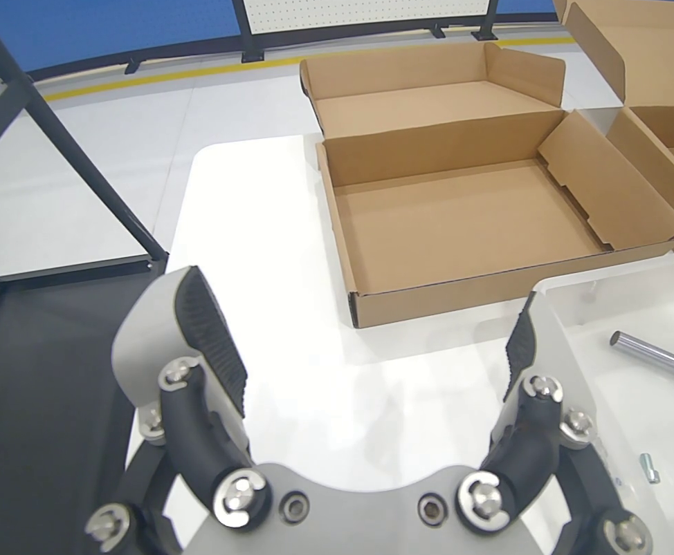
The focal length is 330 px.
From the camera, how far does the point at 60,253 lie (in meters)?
1.151

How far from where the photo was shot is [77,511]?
0.341m

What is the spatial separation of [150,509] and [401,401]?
233 millimetres

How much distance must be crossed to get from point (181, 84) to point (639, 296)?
6.811 feet

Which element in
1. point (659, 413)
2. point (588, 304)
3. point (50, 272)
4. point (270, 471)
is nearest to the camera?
point (270, 471)

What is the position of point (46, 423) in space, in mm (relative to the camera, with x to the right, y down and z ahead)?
(-372, 187, 409)

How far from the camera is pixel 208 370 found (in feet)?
0.296

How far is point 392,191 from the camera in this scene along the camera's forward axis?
1.397ft

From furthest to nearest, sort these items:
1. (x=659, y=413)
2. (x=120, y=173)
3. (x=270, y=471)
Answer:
(x=120, y=173), (x=659, y=413), (x=270, y=471)

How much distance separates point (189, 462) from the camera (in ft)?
0.234

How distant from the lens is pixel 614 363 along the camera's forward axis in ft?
0.928

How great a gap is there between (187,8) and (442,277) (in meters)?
1.869

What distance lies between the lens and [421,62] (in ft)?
1.629

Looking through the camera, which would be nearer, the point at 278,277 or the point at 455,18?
the point at 278,277

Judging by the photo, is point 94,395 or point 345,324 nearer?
point 345,324

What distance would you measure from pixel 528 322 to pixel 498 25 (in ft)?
7.664

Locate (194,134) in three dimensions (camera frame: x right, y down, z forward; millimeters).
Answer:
(-631, -635, 1465)

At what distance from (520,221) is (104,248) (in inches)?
50.18

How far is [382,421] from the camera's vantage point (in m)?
0.271

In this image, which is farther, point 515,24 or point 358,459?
point 515,24

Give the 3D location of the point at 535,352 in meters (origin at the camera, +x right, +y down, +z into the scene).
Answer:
(0.058, 0.022, 0.093)

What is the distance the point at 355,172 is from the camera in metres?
0.420

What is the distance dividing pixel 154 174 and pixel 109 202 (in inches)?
38.37
